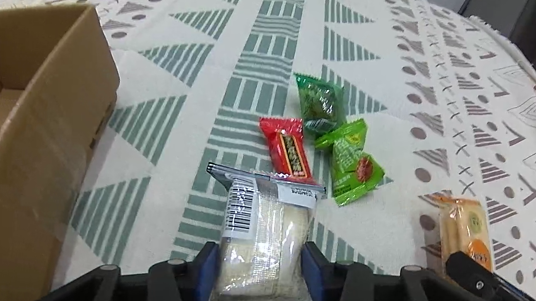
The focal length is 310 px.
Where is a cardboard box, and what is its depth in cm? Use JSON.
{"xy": [64, 75], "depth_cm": 14.2}
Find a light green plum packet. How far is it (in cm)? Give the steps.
Pixel: (357, 172)
Edges: (337, 128), (363, 195)
Size in pixels = sqrt((363 - 337)^2 + (195 - 128)^2) = 72 px
Actual size ≈ 5.3 cm
Distance from the camera = focal length * actual size / size in pixels = 310 * 5.3 / 72 = 22.8 cm
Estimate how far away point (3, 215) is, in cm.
10.6
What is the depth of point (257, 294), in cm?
12.7
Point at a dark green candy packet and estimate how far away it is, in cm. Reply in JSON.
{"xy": [322, 99], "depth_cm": 23.3}
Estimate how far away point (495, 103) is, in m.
0.32
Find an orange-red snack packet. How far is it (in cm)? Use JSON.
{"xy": [283, 135], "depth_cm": 22.3}
